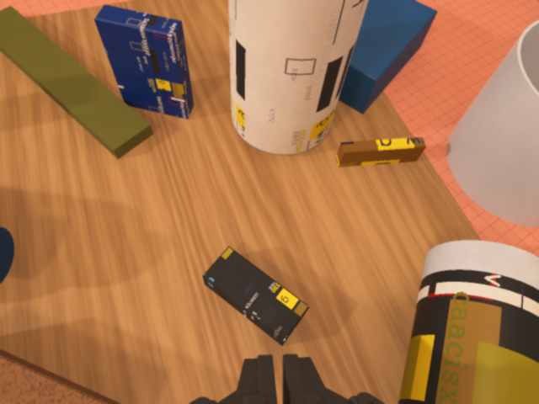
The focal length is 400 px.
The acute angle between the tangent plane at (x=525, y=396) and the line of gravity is 79 deg.
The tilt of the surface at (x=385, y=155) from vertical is 0 deg.
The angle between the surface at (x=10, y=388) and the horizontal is 0 deg.
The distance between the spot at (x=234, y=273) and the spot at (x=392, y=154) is 0.124 m.
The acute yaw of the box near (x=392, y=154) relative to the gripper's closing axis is 6 deg.
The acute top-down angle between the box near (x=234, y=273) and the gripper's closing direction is 39 deg.
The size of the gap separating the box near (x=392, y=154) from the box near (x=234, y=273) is 0.088 m.
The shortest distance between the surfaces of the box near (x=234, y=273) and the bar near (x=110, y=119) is 0.094 m.
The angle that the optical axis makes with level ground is 61 deg.
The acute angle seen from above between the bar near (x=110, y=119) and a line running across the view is 42 deg.
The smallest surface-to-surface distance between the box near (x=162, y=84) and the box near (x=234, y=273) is 0.100 m.
